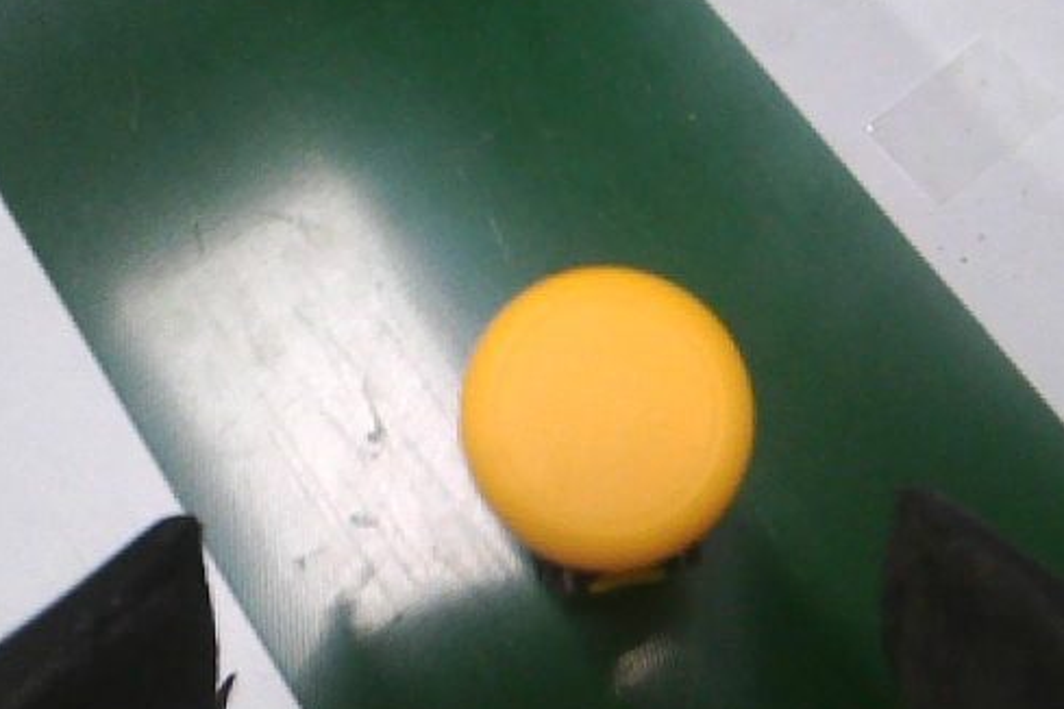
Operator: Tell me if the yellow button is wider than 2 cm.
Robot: yes
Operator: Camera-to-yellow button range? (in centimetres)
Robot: about 13 cm
